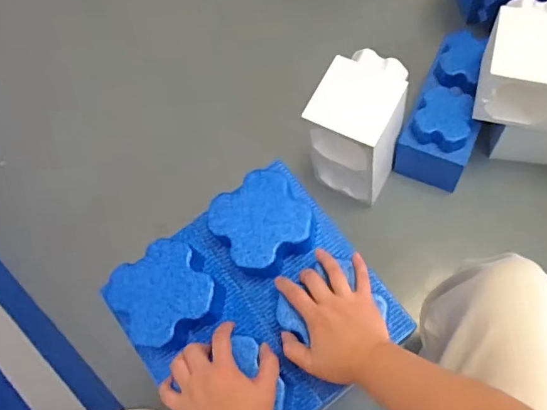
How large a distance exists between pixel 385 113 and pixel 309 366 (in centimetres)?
52.0

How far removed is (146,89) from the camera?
2.00 m

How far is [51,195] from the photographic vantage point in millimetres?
1582

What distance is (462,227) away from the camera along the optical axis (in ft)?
3.88

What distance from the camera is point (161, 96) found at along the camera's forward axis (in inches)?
79.23

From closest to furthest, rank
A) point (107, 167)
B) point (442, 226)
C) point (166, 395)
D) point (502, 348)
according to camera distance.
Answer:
point (502, 348) < point (166, 395) < point (442, 226) < point (107, 167)

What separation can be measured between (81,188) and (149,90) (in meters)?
0.55

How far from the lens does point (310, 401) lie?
57.4 centimetres

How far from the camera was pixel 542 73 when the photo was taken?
802 millimetres

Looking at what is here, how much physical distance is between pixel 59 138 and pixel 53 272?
0.41m

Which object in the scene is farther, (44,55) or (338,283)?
(44,55)

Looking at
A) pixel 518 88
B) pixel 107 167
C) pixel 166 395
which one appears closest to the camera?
pixel 166 395

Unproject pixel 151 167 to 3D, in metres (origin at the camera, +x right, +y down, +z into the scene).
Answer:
(-0.437, -0.134, 1.875)

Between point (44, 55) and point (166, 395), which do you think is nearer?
point (166, 395)

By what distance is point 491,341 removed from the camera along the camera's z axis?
50.1 centimetres

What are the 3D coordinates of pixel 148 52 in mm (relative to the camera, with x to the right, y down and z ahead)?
(-457, -568, 1954)

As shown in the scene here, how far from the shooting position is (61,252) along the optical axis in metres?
1.60

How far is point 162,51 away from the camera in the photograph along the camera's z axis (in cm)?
191.1

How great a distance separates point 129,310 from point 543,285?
49.7 centimetres

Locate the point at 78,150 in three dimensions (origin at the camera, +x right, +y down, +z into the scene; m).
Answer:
(-0.619, -0.172, 1.698)

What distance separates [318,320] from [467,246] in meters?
0.79

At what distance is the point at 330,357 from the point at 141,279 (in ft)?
0.85

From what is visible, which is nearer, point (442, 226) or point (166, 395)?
point (166, 395)
